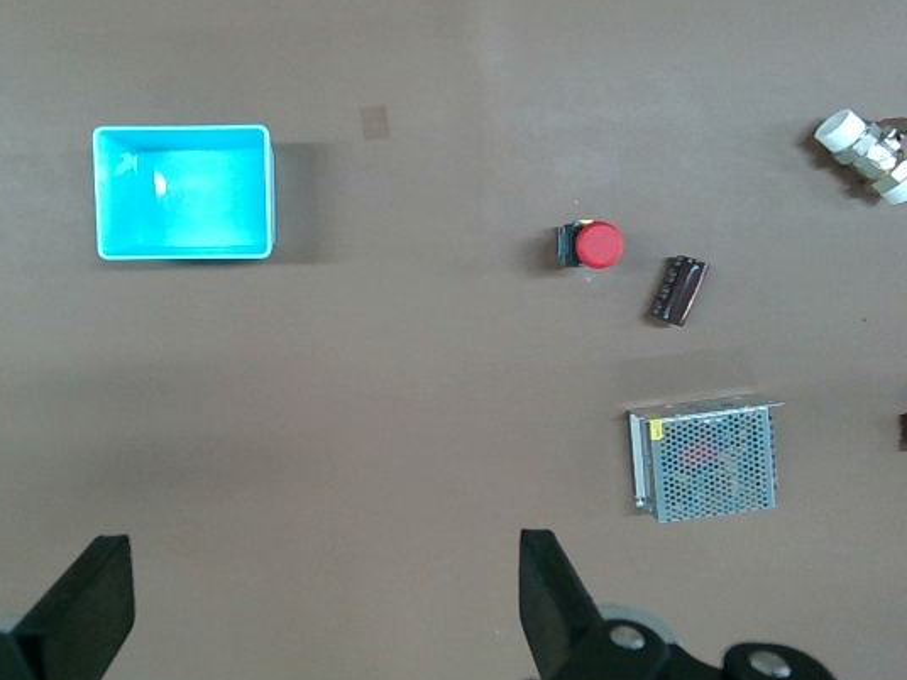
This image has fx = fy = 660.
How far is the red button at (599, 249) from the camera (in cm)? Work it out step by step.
Physical size ≈ 3.8 cm
Opposite edges: (599, 220), (599, 268)
Size in the image = 268 - 220 = 48 px
Depth = focal length * physical size / size in the image = 660 * 3.8 / 48 = 52.2 cm
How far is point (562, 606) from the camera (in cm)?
11.6
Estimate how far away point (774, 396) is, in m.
0.621
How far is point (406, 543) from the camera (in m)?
0.634
